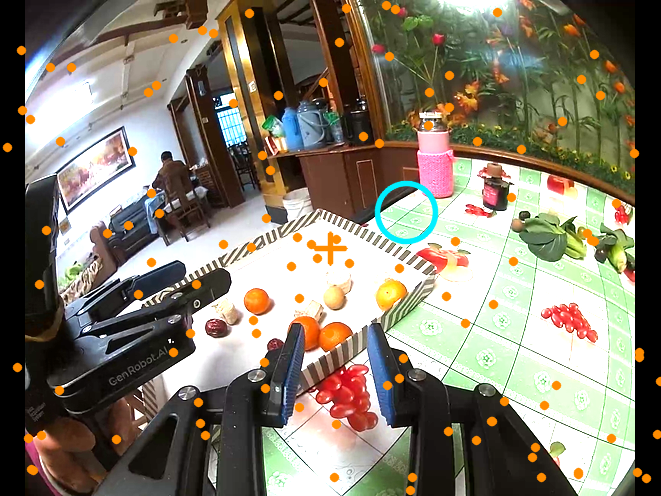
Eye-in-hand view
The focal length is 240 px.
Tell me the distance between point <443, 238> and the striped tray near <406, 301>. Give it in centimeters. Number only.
18
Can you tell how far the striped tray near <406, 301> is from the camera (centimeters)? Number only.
22
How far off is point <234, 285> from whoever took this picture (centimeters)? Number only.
31
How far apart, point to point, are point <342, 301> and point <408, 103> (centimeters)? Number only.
140
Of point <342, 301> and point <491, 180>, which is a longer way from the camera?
point <491, 180>
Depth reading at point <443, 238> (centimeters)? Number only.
34
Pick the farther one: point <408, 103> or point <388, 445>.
point <408, 103>
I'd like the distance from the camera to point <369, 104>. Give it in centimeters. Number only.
116
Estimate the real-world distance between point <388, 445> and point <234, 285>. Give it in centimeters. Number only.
27
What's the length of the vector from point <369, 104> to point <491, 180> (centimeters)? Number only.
116
